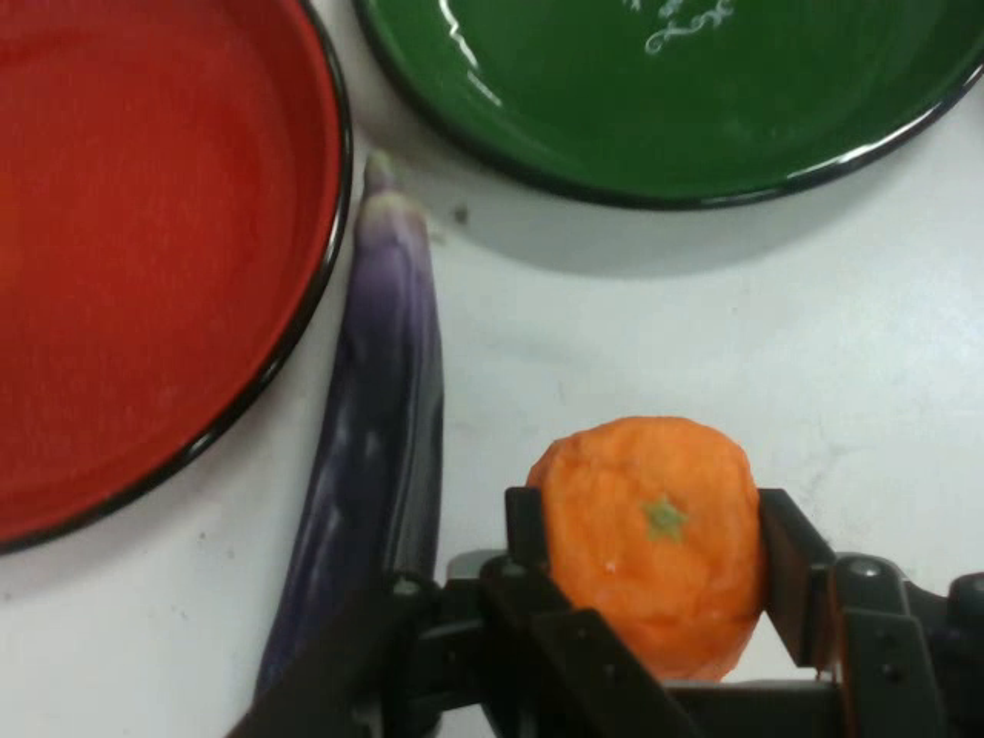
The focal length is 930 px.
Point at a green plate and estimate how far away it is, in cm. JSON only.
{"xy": [648, 103], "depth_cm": 31.9}
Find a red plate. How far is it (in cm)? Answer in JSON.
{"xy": [176, 137], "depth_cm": 33.7}
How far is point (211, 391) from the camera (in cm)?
30.2
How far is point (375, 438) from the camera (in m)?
0.259
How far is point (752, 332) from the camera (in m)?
0.293
